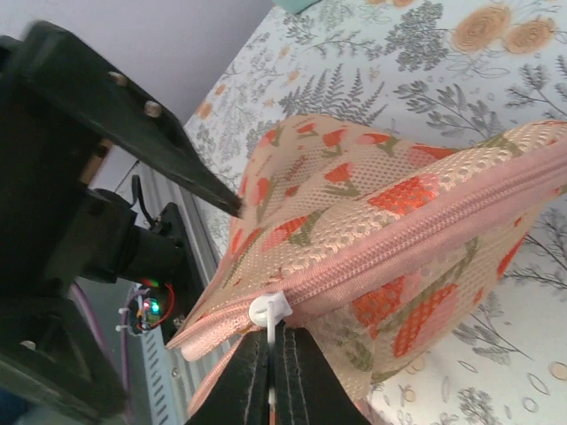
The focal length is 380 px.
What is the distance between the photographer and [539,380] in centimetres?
19.7

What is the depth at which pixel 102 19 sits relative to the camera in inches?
21.54

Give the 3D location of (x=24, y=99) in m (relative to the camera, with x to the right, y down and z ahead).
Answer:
(-0.087, -0.038, 0.124)

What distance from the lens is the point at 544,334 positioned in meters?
0.203

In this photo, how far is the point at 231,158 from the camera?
48.4 cm

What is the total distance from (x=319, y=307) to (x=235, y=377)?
0.035 metres

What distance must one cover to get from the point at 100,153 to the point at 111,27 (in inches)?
19.68

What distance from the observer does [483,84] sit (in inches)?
11.17

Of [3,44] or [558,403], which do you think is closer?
[3,44]

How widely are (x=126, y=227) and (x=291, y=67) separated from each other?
0.273 m

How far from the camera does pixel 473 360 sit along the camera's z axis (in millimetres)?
220

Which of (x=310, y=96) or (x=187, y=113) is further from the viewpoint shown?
(x=187, y=113)

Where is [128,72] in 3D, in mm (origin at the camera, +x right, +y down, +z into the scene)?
(-250, -226, 604)

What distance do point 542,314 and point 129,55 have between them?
0.620 meters

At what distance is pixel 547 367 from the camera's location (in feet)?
0.644

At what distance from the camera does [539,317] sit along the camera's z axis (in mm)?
207

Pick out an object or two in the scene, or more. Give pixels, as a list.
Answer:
- laundry bag (391, 204)

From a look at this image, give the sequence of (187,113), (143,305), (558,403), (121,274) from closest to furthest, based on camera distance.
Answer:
(558,403), (121,274), (143,305), (187,113)
